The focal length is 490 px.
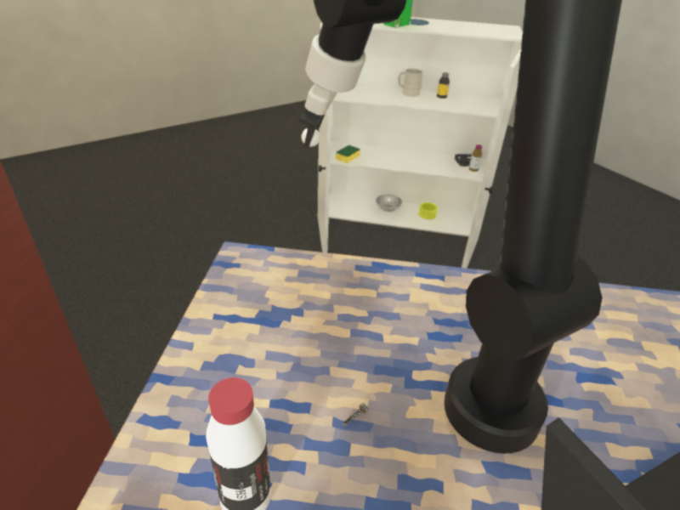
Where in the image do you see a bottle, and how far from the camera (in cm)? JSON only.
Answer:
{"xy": [238, 447], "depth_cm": 34.2}

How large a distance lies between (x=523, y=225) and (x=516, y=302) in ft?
0.19

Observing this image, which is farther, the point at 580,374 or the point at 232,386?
the point at 580,374

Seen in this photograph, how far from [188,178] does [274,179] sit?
0.49m

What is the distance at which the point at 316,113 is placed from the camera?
59.4cm

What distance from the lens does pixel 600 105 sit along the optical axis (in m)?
0.32

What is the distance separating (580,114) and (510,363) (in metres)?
0.21

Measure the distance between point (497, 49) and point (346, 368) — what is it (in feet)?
6.63

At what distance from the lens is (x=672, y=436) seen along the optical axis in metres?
0.48

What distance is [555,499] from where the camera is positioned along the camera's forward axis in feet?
0.97

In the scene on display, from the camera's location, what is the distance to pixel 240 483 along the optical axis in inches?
14.39

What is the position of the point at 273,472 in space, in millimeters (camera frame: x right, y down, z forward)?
(-59, 193, 436)

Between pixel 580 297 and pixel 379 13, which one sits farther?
pixel 379 13

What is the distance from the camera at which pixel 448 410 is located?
48.0 centimetres

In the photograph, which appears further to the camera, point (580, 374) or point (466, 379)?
point (580, 374)

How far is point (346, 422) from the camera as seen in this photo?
1.551ft

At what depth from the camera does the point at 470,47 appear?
215.3 cm

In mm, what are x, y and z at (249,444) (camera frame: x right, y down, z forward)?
(-64, 133, 346)
